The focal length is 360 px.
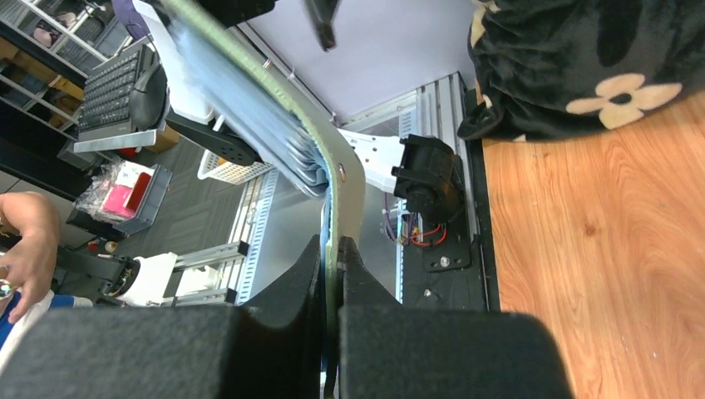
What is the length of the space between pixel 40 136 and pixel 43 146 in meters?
0.127

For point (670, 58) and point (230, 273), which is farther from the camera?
point (230, 273)

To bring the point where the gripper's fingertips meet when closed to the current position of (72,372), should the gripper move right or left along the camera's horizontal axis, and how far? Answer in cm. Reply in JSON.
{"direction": "left", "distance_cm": 1.8}

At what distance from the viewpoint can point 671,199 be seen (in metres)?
0.402

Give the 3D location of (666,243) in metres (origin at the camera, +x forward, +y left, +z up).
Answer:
(0.384, -0.344, -0.051)

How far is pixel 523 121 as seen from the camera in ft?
1.723

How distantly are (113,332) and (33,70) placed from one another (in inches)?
194.90

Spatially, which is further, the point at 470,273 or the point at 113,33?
the point at 113,33

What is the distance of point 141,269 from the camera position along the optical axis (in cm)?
87.2

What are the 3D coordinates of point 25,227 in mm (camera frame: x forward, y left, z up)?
(815, 745, -69)

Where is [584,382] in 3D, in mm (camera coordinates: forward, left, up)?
(366, -243, -192)

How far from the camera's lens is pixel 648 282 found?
0.378 metres

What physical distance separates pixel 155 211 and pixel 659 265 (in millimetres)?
3566

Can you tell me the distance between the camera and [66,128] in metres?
3.924

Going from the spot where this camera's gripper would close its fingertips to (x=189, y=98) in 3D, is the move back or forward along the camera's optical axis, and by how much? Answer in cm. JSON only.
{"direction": "forward", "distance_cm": 27.8}

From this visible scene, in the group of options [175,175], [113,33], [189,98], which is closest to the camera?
[189,98]

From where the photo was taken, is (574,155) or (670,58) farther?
(574,155)

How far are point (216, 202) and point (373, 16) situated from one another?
7.705 ft

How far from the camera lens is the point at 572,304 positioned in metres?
0.406

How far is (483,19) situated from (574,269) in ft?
1.119

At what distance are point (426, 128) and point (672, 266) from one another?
1.363 feet

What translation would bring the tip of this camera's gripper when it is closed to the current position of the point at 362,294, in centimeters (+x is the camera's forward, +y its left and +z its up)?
(-6.3, -0.9, -0.4)

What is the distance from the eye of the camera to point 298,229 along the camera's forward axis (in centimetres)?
74.5

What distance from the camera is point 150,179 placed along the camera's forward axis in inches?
130.64

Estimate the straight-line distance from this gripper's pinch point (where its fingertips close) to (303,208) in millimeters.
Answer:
627

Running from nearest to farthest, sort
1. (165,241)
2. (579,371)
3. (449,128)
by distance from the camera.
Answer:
(579,371) → (449,128) → (165,241)

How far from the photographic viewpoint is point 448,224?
21.24 inches
